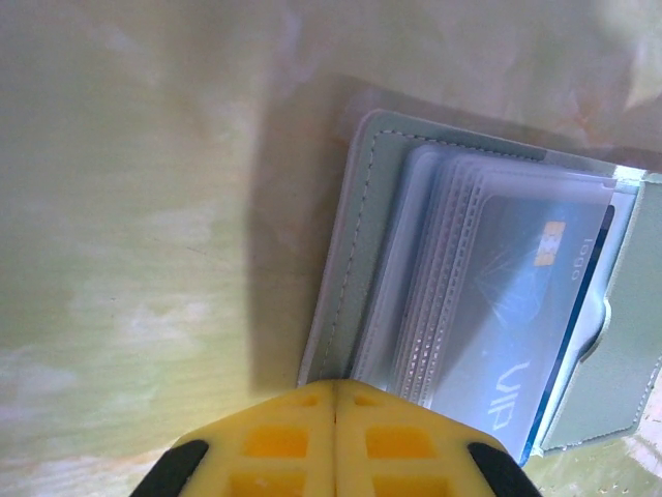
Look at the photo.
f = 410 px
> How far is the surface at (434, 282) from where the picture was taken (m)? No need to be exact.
0.09 meters
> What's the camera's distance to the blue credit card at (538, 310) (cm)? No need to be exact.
10 centimeters
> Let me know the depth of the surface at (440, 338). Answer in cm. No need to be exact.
9 centimeters
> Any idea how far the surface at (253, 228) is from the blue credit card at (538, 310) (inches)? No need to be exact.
3 inches
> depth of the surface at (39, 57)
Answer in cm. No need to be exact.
5 centimeters
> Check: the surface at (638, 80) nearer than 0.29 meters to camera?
Yep
